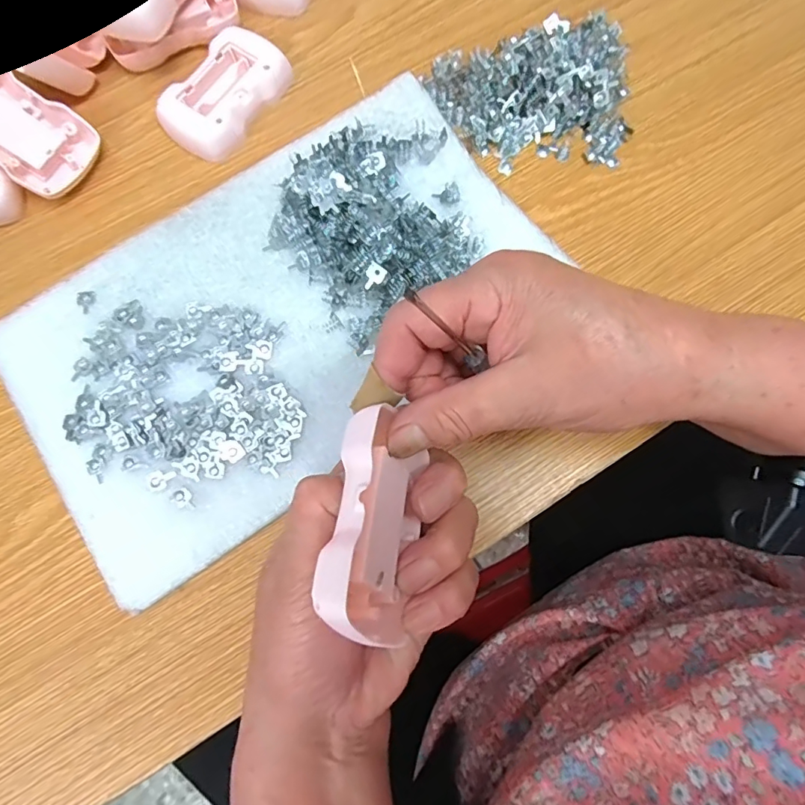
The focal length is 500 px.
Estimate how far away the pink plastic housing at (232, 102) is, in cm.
32.1
